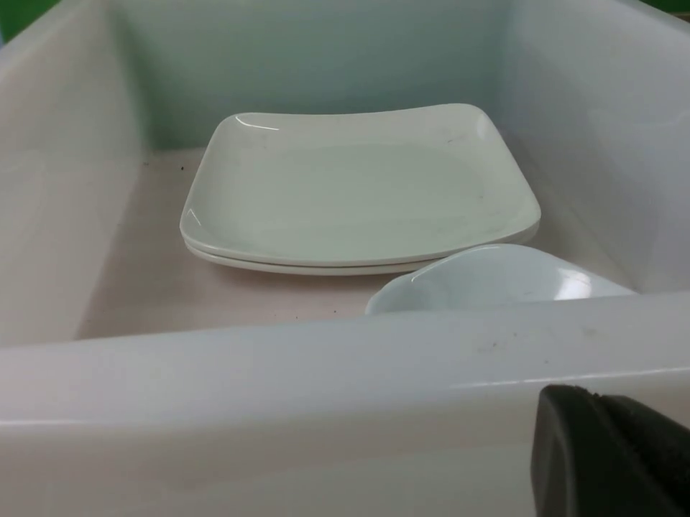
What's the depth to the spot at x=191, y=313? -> 15.3 inches.
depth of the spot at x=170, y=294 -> Looks like 16.0 inches.
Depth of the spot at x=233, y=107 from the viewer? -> Depth: 23.4 inches.
